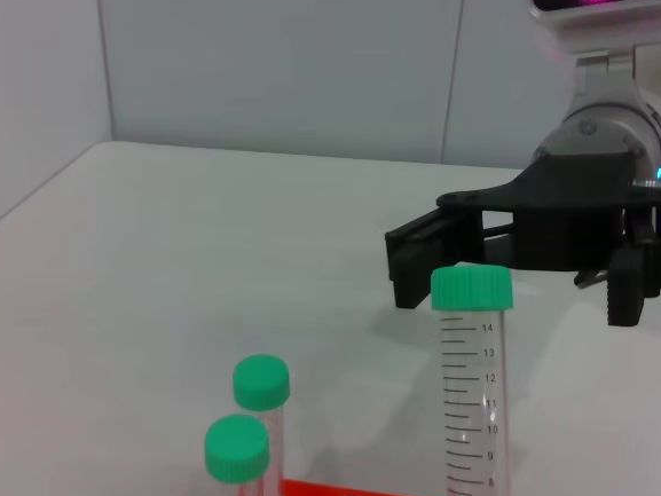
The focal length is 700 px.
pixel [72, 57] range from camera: 26 in
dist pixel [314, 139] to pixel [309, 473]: 18 in
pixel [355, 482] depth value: 14 in
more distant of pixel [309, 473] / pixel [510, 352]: Pixel [510, 352]
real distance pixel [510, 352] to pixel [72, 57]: 19 in
